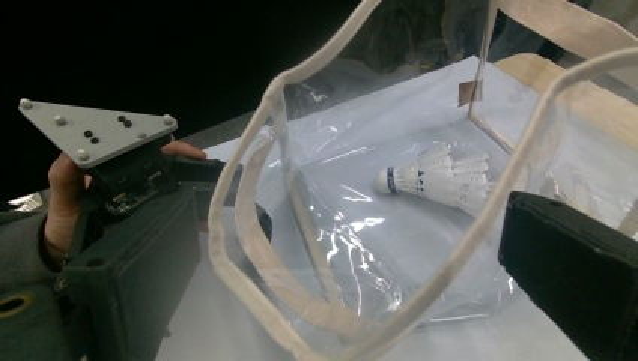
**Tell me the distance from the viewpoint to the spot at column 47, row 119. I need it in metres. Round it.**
0.20

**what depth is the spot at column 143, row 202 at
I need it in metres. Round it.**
0.23

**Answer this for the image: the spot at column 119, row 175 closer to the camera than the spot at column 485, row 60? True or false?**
true

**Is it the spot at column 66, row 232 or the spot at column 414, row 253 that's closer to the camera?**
spot at column 66, row 232

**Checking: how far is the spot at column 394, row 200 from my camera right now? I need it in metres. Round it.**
0.34

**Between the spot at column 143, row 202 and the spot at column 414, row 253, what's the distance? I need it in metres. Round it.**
0.23

